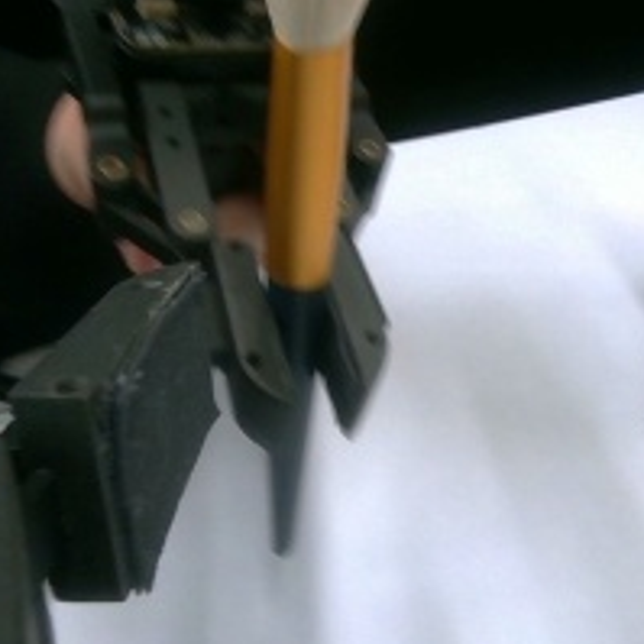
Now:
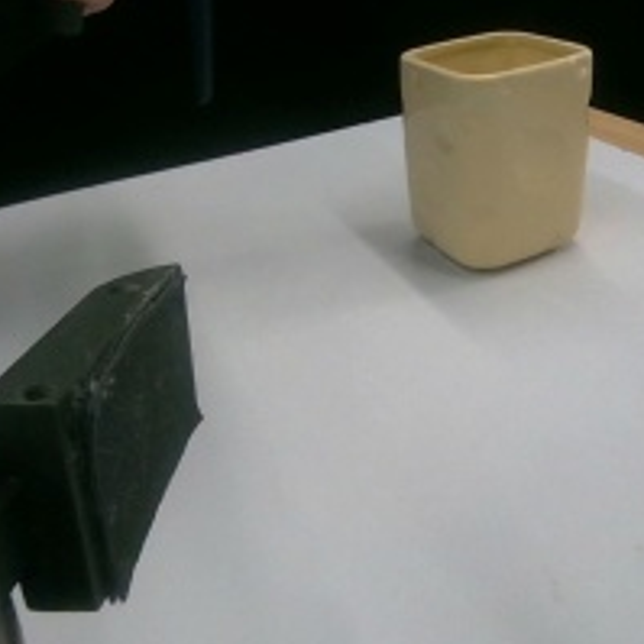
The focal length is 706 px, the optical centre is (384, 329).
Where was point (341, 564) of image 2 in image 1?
out of view
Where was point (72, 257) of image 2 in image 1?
hidden
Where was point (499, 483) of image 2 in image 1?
out of view
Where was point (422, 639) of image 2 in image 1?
out of view
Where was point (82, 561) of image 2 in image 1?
on the gripper
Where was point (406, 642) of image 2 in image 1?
out of view
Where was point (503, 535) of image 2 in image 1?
out of view
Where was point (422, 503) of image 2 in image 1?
out of view
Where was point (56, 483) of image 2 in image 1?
on the gripper
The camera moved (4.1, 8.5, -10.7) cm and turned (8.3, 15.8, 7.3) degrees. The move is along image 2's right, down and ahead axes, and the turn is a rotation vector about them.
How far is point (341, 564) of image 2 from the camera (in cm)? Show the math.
In image 1: out of view, so can't triangulate
Depth by eye ≈ 24.0 cm
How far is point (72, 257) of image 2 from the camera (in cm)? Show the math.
In image 1: hidden, so can't triangulate
Depth by eye ≈ 46.9 cm
